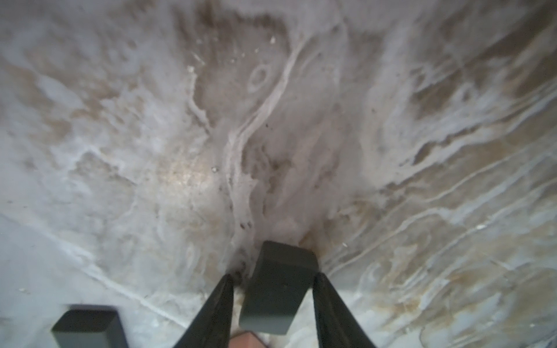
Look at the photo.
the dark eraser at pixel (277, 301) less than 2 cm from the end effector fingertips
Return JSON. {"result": true}
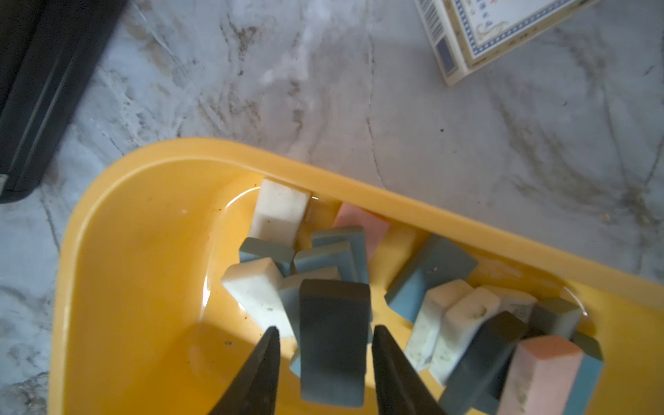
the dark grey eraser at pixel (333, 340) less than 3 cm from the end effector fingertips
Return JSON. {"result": true}
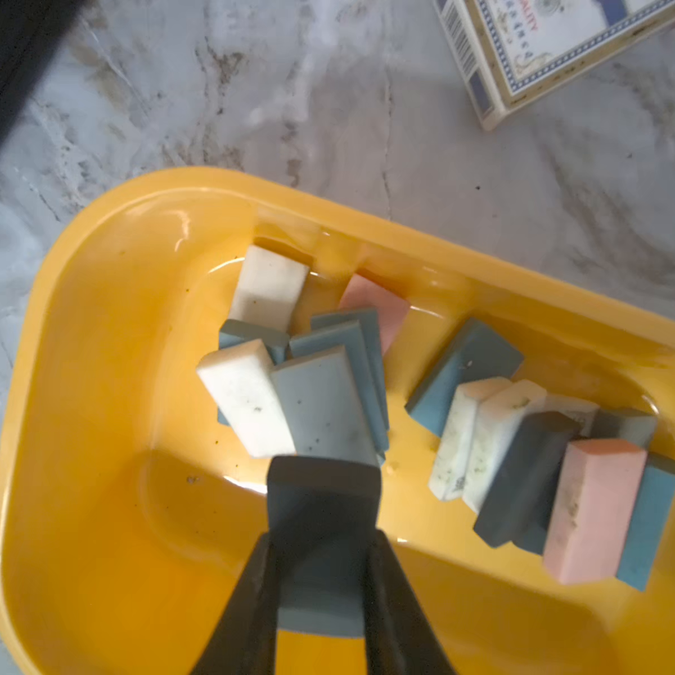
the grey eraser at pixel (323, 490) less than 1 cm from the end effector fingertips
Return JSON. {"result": false}
